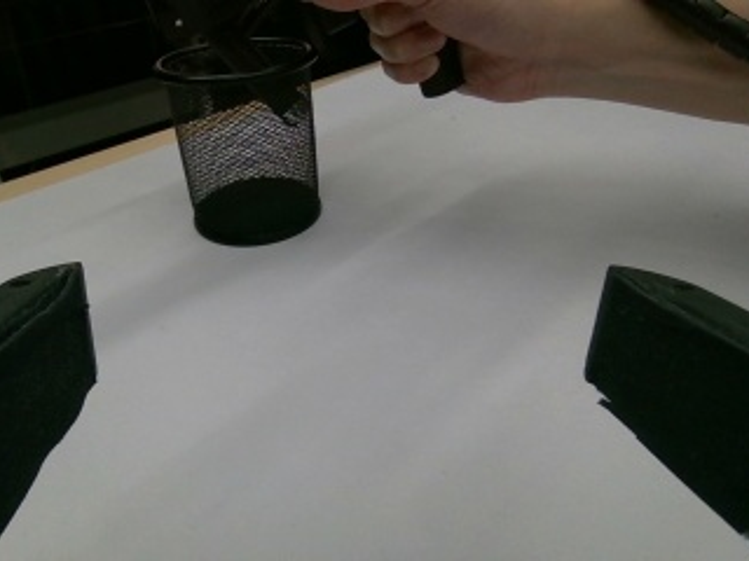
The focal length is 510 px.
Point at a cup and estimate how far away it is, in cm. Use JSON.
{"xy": [244, 113], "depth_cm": 26.9}
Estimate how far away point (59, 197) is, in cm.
38.4
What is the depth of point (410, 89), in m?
0.544
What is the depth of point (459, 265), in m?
0.274
